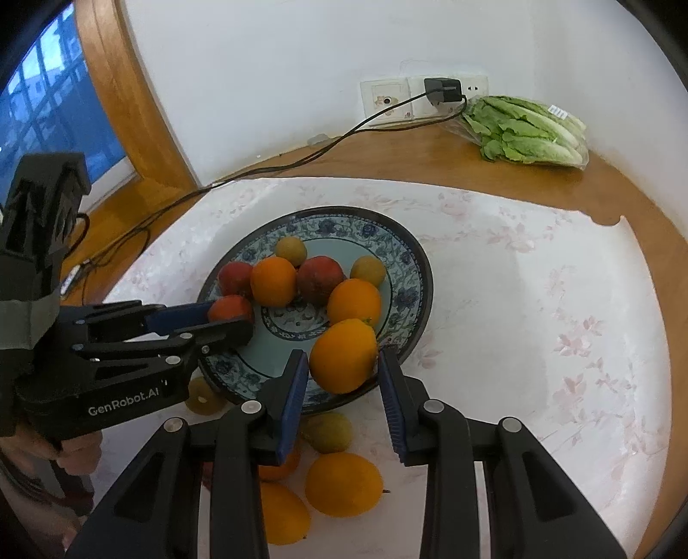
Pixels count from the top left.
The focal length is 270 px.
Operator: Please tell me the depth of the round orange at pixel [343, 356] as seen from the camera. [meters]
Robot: roughly 0.113 meters
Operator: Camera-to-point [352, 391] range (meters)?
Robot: roughly 0.126 meters
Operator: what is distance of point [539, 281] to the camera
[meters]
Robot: roughly 0.157 meters
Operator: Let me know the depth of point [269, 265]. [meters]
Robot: roughly 0.171 meters
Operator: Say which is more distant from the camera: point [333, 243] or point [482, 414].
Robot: point [333, 243]
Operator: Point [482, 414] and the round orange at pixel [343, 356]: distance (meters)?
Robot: roughly 0.086 meters
